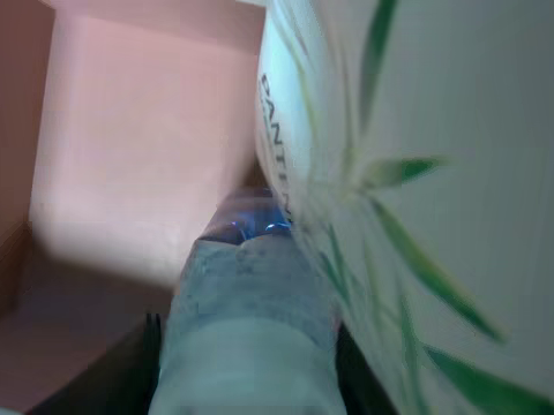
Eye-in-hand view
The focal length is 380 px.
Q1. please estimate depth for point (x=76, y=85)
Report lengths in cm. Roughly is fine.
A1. 21 cm.

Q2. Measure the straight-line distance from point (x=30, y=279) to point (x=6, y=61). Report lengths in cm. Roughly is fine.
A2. 13 cm.

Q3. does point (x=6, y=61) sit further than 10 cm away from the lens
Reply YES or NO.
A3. YES.

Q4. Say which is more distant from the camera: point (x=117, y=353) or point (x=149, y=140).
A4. Point (x=149, y=140).

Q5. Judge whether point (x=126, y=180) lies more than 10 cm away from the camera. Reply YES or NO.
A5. YES.

